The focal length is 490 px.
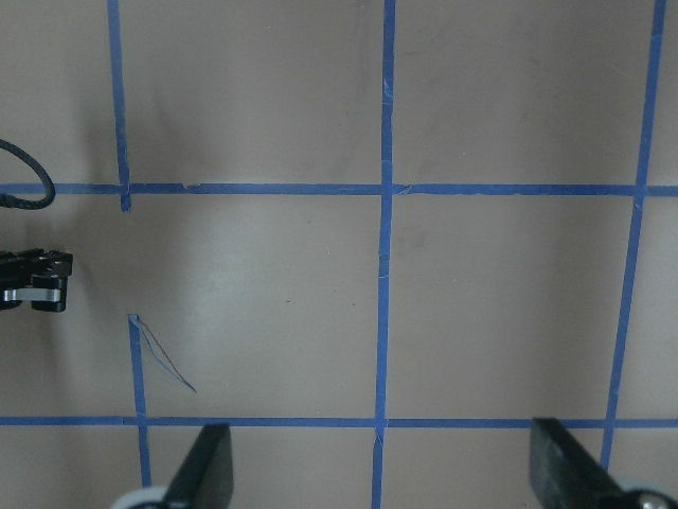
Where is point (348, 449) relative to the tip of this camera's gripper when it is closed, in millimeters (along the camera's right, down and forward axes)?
(-8, 148, 356)

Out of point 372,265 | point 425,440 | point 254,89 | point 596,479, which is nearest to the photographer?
point 596,479

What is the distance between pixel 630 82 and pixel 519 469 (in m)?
0.400

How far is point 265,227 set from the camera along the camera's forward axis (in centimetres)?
46.9

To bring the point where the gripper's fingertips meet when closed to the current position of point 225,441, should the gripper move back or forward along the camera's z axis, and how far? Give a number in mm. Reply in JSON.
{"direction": "back", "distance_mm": 24}

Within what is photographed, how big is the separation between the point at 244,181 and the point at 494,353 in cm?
29.9

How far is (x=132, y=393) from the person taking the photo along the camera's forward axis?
0.502 metres

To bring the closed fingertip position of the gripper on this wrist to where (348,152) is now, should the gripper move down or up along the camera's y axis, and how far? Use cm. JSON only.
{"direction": "up", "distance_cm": 15.2}

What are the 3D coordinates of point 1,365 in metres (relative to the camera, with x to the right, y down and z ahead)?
(-0.351, 0.117, 0.496)

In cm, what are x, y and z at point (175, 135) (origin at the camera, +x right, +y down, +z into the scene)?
(-15.7, -10.7, 45.2)

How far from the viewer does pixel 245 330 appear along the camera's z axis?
489 millimetres

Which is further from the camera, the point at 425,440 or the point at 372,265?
the point at 425,440

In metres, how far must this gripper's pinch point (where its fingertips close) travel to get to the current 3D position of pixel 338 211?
0.322

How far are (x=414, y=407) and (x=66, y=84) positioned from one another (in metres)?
0.456

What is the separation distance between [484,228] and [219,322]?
10.84 inches

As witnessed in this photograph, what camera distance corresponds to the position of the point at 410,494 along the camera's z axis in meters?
0.525

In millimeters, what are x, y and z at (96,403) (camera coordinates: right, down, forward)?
(-257, 157, 505)

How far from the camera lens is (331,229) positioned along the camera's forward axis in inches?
18.48

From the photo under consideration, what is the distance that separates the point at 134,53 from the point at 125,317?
250 millimetres

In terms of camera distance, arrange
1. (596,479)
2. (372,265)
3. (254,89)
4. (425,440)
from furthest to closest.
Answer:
(425,440), (372,265), (254,89), (596,479)

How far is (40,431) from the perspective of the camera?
0.511 meters

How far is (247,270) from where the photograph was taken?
477 millimetres

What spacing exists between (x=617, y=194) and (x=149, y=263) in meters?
0.452

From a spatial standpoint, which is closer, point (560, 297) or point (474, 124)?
point (474, 124)

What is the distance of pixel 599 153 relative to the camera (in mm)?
455

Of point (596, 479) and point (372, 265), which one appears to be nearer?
point (596, 479)

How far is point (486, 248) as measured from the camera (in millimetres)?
473
